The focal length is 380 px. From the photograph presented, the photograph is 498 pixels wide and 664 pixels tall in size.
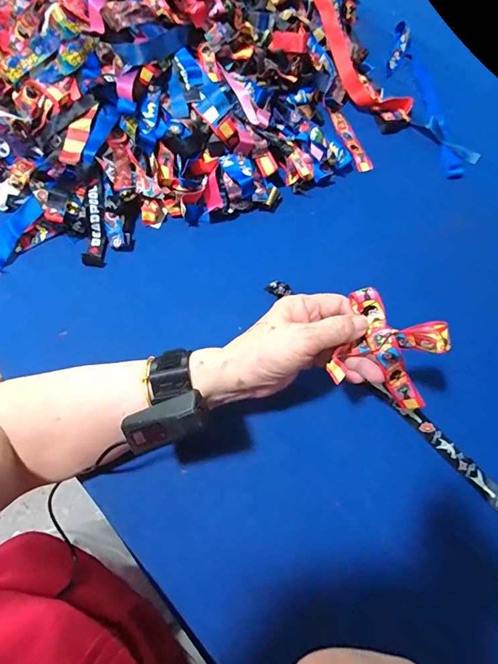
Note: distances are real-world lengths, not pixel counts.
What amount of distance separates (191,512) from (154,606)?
0.144m

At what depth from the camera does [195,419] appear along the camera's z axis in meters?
0.281

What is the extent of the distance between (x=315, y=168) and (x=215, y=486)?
0.406 metres

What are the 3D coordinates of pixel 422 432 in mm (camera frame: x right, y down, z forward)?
(180, 105, 395)

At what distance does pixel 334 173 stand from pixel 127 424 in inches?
16.04

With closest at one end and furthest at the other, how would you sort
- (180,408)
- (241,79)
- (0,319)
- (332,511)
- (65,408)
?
(180,408), (65,408), (332,511), (0,319), (241,79)

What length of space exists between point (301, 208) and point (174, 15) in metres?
0.271

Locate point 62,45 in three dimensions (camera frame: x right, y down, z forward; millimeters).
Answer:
(-219, -337, 447)

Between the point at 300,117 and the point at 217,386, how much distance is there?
15.51 inches

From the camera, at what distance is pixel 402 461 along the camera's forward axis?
37.7 centimetres

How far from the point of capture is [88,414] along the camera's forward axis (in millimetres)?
320

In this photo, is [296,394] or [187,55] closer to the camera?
[296,394]

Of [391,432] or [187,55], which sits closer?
[391,432]

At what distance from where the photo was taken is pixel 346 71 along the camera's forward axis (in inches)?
21.73

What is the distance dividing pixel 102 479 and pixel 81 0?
22.08 inches

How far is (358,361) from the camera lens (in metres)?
0.349

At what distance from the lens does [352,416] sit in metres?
0.392

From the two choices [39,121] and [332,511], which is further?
[39,121]

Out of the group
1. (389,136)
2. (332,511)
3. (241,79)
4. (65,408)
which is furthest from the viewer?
(389,136)

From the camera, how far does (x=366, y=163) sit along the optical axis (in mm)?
522

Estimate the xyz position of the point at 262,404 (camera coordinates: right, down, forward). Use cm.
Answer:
(1.4, 7.6, 39.2)

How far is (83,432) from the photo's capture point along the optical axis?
1.053ft

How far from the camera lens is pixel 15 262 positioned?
44.3 centimetres
